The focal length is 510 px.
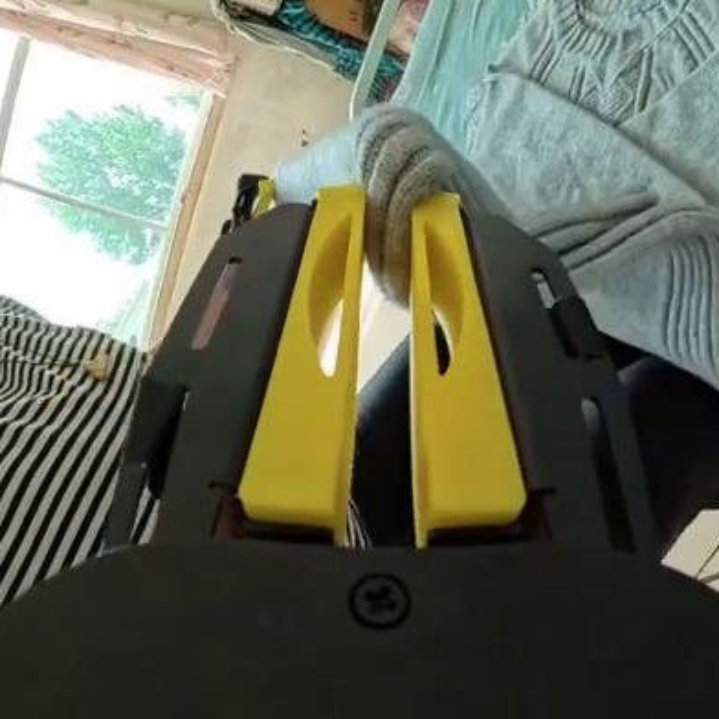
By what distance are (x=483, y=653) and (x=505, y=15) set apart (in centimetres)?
73.2

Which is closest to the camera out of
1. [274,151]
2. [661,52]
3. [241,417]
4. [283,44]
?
[241,417]

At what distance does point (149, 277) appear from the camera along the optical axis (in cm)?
323.9

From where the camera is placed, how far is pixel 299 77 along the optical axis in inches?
100.49

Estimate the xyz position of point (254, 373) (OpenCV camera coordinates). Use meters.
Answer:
(-0.016, 0.002, 0.079)

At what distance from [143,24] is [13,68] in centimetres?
99.9

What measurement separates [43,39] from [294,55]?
4.805ft

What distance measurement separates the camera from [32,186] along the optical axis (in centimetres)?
278.3

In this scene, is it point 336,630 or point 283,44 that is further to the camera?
point 283,44

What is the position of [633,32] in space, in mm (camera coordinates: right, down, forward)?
(236, -261, 329)

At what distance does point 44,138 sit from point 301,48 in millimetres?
1804

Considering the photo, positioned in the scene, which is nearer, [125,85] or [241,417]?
[241,417]

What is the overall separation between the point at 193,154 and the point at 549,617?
309.1 centimetres

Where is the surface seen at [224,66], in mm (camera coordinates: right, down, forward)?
(-764, -1536, 2394)

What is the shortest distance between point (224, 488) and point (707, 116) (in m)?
0.352

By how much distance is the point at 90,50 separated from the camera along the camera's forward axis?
86.46 inches

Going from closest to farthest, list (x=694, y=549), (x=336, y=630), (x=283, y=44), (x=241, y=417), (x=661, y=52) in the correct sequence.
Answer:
(x=336, y=630) → (x=241, y=417) → (x=661, y=52) → (x=694, y=549) → (x=283, y=44)

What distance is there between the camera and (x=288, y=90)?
101.82 inches

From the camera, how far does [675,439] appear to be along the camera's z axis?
32.8 centimetres

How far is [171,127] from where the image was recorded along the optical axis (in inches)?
106.18

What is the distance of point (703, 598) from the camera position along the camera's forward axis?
0.051 m

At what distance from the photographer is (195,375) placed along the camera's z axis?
79mm

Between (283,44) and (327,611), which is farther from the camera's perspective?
(283,44)
